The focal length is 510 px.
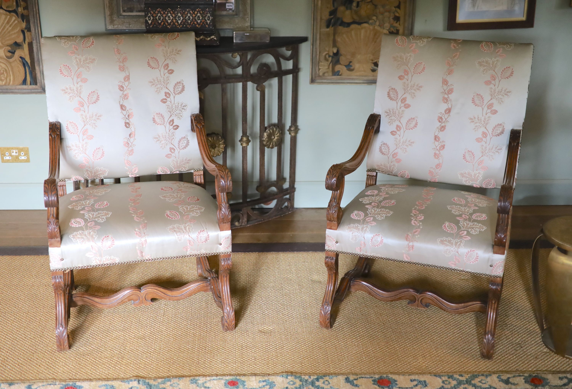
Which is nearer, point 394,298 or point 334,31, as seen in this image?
point 394,298

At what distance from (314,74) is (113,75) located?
3.85 ft

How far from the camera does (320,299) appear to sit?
6.96ft

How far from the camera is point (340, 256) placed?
2475 mm

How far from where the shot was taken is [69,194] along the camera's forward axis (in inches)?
75.5

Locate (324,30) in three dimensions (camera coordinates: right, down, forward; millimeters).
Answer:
(201, -866, 2668)

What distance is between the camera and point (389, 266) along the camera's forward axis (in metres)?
2.38

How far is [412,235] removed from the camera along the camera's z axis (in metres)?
1.70

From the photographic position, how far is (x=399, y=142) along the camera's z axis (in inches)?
79.7

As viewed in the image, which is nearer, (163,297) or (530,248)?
(163,297)

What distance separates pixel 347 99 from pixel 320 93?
0.16 metres

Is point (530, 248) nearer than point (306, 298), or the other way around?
point (306, 298)

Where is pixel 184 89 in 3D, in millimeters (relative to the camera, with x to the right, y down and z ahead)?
(-403, -417, 1999)

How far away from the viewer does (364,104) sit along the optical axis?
2861 millimetres

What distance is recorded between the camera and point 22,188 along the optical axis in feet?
9.39

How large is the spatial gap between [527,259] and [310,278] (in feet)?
3.52

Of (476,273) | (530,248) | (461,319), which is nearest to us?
(476,273)

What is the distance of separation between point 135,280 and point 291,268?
70 centimetres

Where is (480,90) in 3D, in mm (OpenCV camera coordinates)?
(733, -390, 1905)

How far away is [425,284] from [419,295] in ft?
1.11

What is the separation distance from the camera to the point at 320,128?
2885mm

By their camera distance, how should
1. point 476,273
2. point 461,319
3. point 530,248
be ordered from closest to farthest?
point 476,273, point 461,319, point 530,248

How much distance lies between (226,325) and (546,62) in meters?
2.26
